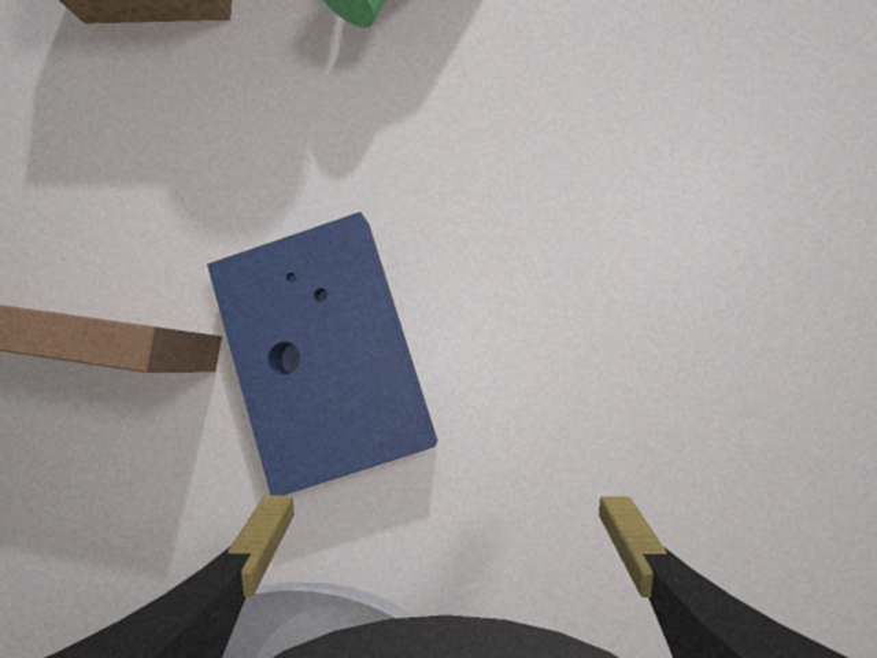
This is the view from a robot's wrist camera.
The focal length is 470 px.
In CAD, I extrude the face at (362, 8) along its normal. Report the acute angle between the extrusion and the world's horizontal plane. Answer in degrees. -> 0
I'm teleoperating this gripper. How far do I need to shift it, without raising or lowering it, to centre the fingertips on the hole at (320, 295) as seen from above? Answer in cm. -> 8.8
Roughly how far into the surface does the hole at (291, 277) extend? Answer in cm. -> 0.4
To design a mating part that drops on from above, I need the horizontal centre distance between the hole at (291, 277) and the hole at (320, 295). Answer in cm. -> 1.5
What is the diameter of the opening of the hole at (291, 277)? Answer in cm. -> 0.4
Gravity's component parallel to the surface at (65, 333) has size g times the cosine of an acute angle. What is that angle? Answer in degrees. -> 90
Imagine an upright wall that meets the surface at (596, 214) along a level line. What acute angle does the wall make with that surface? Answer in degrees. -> 90
